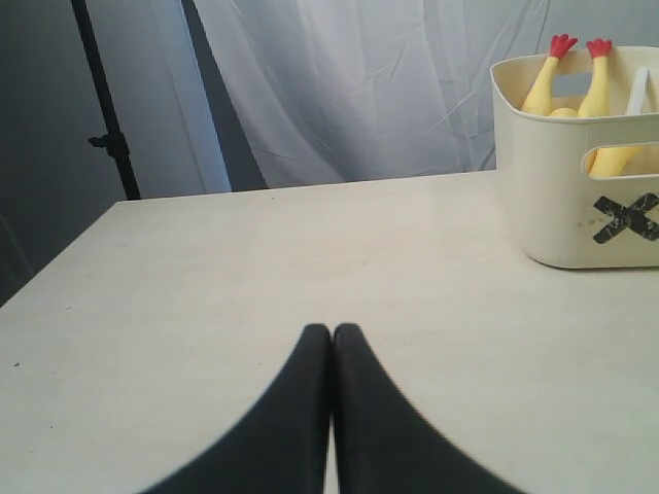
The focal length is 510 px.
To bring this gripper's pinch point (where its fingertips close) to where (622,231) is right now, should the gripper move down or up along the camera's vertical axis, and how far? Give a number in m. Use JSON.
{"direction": "up", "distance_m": 0.026}

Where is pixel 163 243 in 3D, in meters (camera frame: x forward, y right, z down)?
(0.615, -0.199, 0.024)

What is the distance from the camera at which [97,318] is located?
1.623 feet

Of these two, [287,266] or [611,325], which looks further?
[287,266]

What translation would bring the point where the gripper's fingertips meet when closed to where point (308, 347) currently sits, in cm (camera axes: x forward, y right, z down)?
(-1.9, -0.6, -0.7)

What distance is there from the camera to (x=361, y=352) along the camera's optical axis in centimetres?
10.0

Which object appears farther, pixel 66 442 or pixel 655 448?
pixel 66 442

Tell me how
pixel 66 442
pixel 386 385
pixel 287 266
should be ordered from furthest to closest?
pixel 287 266, pixel 66 442, pixel 386 385

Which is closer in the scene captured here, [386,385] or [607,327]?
[386,385]

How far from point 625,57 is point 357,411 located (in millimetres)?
617

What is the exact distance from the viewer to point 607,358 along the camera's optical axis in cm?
36.2

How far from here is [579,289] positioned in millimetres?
432

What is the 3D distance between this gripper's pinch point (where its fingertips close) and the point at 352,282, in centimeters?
36.9

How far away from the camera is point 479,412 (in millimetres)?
336

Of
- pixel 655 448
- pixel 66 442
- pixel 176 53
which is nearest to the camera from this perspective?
pixel 655 448

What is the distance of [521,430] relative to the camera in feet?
1.05

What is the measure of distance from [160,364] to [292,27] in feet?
1.89

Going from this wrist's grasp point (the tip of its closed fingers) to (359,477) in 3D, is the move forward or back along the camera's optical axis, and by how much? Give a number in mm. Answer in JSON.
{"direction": "back", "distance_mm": 58}

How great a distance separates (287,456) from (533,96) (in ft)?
1.86

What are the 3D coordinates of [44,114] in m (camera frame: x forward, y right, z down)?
(1.127, -0.624, -0.239)

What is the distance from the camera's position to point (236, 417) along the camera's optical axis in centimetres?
36.1

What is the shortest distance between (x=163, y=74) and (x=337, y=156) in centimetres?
37.7

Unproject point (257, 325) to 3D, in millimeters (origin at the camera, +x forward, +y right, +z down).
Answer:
(448, -62, 91)

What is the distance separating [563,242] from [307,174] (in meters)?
0.61

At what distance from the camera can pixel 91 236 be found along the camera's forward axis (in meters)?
0.67

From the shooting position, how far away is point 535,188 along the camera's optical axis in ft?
1.42

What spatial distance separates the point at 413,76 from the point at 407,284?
414 mm
